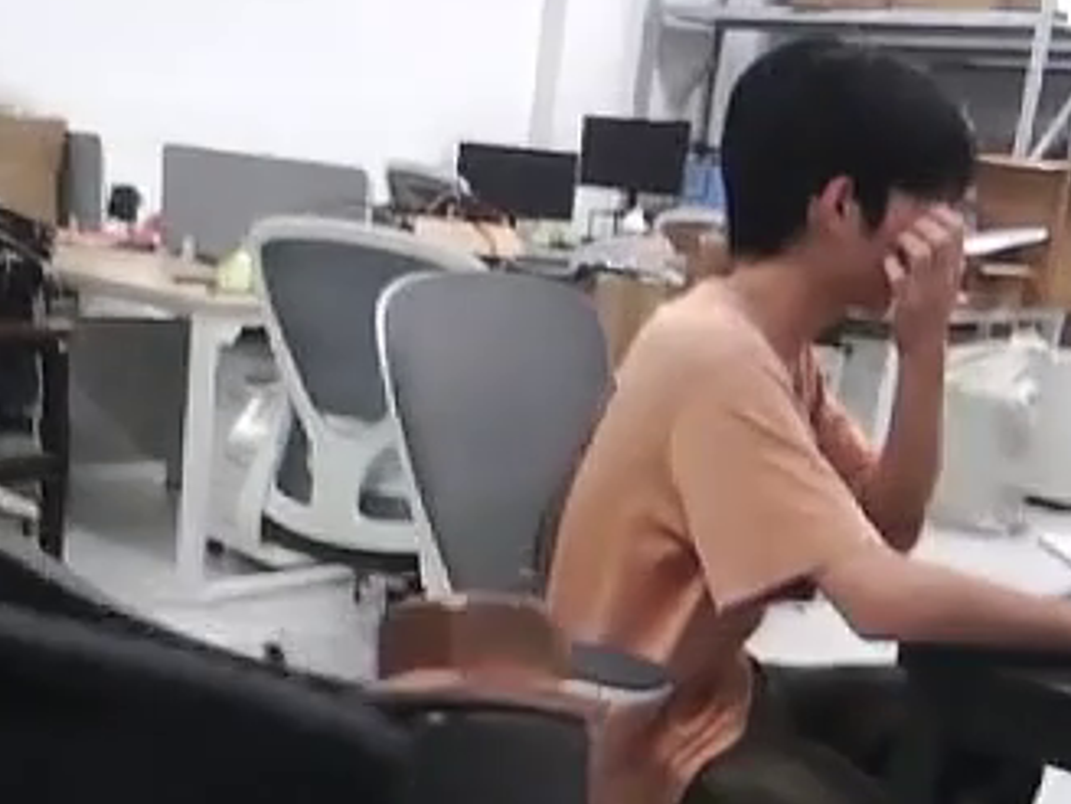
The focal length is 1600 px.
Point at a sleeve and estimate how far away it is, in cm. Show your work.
Pixel: (775, 518)
Endpoints: (699, 401), (804, 582)
Span in the image = √((804 - 699)² + (582 - 401)²) = 209 px
Actual span ≈ 19.4 cm
Depth = focal length · actual span / span in the image = 1600 · 19.4 / 209 = 148.5 cm
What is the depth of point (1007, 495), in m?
5.619
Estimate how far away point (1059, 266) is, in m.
5.706
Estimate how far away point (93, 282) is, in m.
4.030
